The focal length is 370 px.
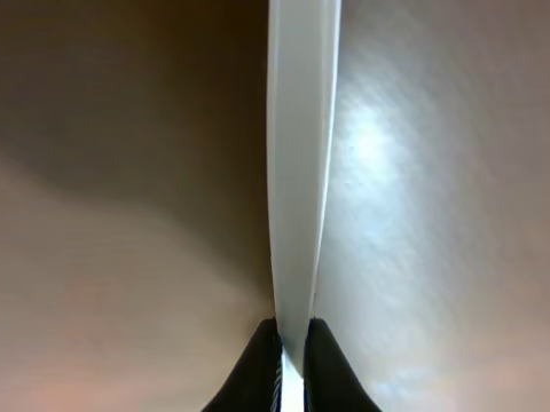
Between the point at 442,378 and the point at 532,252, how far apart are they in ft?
0.302

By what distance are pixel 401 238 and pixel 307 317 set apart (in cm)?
3.2

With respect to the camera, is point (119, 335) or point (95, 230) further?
point (119, 335)

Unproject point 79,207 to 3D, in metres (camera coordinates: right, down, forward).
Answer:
(-0.037, 0.000, 0.072)

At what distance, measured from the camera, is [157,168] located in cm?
6.5

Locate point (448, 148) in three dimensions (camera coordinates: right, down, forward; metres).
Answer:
(0.030, -0.010, 0.064)

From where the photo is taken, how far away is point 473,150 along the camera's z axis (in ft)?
0.212

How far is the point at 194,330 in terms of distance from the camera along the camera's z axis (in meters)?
0.114

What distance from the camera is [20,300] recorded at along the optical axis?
9.8 cm

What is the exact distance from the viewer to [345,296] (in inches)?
4.01

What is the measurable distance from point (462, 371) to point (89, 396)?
0.157m

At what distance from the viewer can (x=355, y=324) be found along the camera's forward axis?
0.115 m

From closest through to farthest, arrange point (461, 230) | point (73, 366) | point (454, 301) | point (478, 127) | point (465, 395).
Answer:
point (478, 127)
point (461, 230)
point (454, 301)
point (73, 366)
point (465, 395)

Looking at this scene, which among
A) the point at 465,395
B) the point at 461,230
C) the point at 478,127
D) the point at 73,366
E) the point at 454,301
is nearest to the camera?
the point at 478,127

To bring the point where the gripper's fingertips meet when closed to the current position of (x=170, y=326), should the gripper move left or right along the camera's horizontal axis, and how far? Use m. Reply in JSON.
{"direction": "left", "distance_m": 0.034}

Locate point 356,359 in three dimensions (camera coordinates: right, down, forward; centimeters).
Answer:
(3.1, 5.8, 13.8)

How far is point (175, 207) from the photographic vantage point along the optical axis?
0.233ft

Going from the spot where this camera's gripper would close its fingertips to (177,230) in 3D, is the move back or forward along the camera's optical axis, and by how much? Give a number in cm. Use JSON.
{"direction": "back", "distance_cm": 1.9}

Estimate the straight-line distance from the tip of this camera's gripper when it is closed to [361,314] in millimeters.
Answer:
28

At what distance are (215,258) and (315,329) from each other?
2.7cm

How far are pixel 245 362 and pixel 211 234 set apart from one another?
26mm

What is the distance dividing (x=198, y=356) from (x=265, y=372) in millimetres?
73

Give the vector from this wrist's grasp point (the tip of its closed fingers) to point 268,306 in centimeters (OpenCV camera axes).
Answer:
(-0.4, -0.5, 1.3)

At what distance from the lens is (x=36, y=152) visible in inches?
2.48

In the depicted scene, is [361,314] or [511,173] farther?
[361,314]

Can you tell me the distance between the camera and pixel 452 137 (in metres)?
0.062

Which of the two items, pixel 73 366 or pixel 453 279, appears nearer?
pixel 453 279
